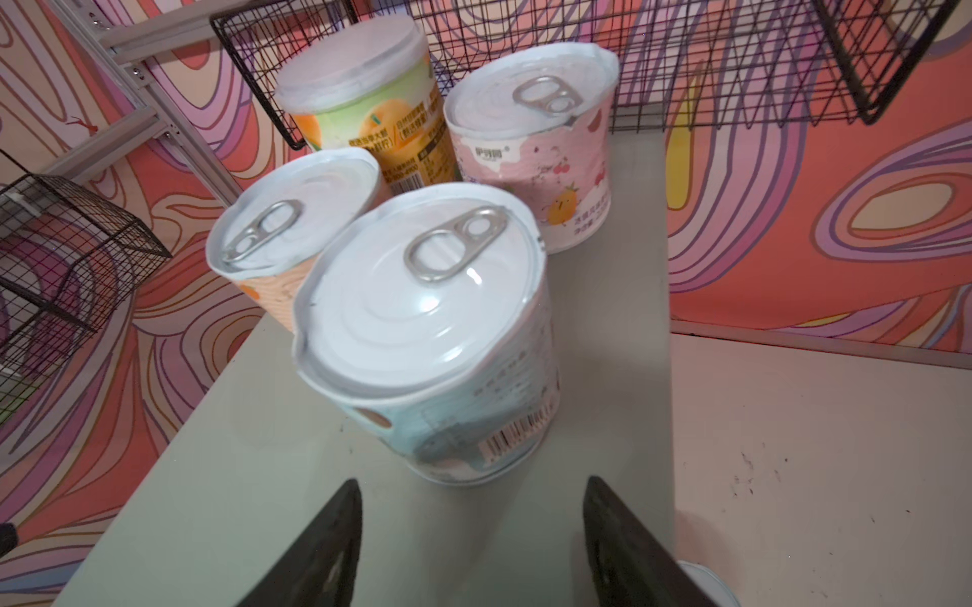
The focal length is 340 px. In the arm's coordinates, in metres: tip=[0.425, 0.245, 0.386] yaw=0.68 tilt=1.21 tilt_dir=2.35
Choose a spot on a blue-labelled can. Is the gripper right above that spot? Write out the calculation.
Blue-labelled can: at (426, 337)
Going straight down, the gripper lands at: (480, 516)
Error right in the image ≈ 0.001 m
Error up in the image ≈ 0.024 m
Image right, in the arm's axes = (cos(yaw), sin(yaw)) = (cos(0.68), sin(0.68)) = (0.778, 0.629)
Image up, in the arm's axes = (-sin(yaw), cos(yaw)) = (-0.629, 0.778)
Move = error right × image right + error up × image up = 0.001 × (0.778, 0.629) + 0.024 × (-0.629, 0.778) = (-0.014, 0.019) m
Target = tip + move = (0.425, 0.245) + (-0.014, 0.019) = (0.411, 0.264) m
Distance to move = √((-0.014)² + 0.019²) = 0.024 m
Lined up (within 0.02 m)? 0.024 ≥ 0.02, so no
